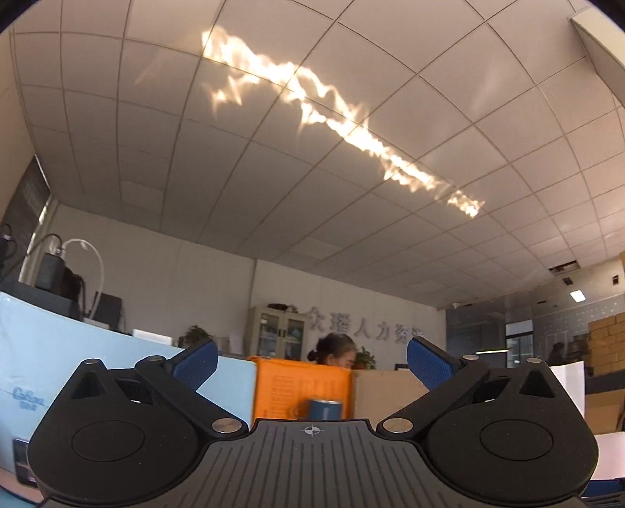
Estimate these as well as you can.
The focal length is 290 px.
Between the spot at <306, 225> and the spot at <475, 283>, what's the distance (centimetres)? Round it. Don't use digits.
Three hundred twenty-seven centimetres.
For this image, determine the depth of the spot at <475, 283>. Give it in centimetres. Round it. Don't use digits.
Four hundred sixty-two centimetres.
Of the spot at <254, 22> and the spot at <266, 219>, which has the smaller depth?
The spot at <254, 22>.
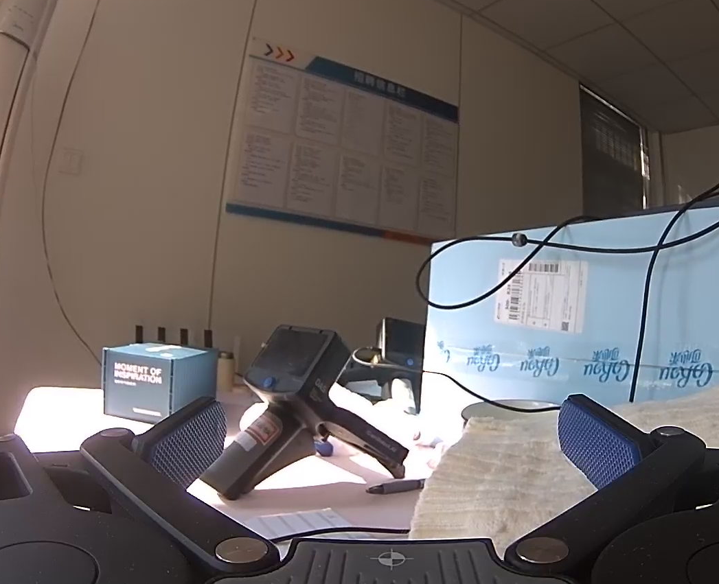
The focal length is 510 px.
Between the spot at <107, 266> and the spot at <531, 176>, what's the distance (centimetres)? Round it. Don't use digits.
Two hundred thirty-three centimetres.
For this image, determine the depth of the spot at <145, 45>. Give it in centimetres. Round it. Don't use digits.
One hundred seventy-three centimetres.
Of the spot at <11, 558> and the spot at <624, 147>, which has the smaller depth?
The spot at <11, 558>.
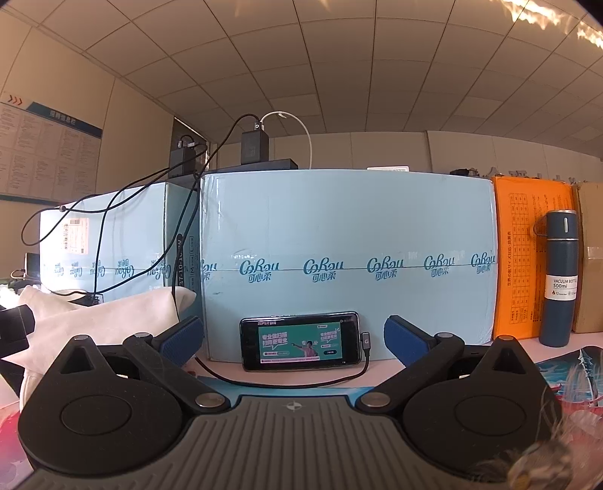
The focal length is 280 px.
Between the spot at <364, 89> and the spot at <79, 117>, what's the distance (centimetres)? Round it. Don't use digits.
Two hundred ninety-four centimetres.
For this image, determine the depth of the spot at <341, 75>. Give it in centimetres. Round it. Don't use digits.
Two hundred fifty centimetres.
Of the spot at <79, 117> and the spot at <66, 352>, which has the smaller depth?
The spot at <66, 352>.
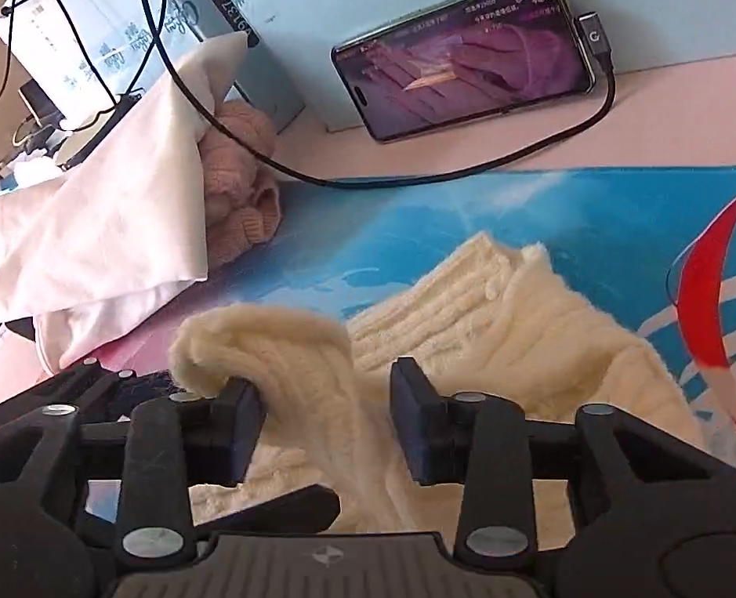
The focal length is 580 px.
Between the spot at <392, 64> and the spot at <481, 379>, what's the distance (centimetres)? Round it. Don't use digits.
Twenty-five centimetres.
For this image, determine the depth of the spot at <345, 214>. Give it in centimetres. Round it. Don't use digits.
Thirty-six centimetres.
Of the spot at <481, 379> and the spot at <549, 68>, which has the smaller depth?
The spot at <481, 379>.
